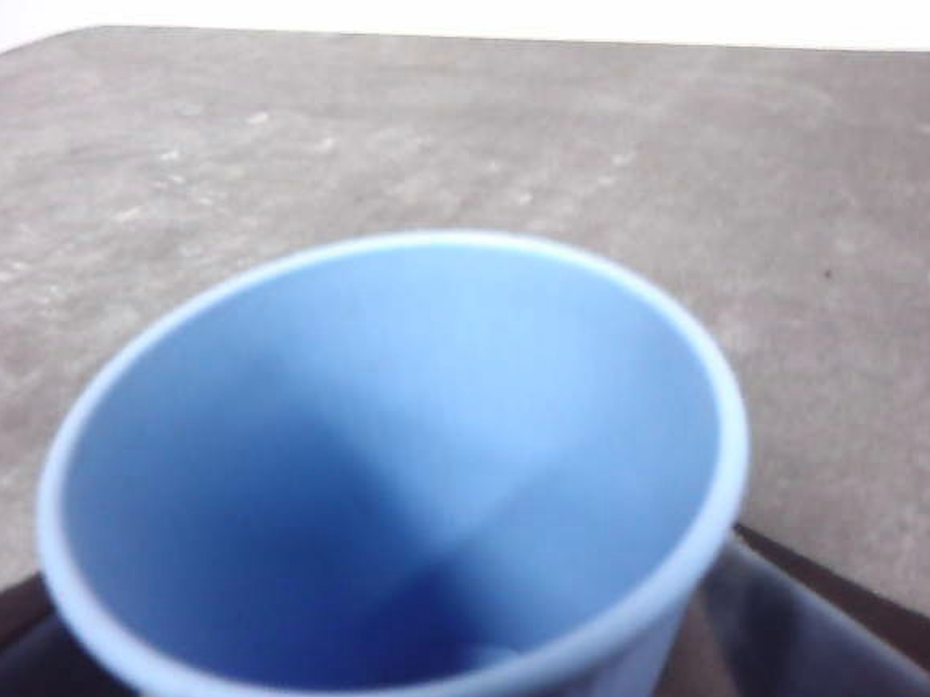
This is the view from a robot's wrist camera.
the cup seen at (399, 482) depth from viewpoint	0.14 meters
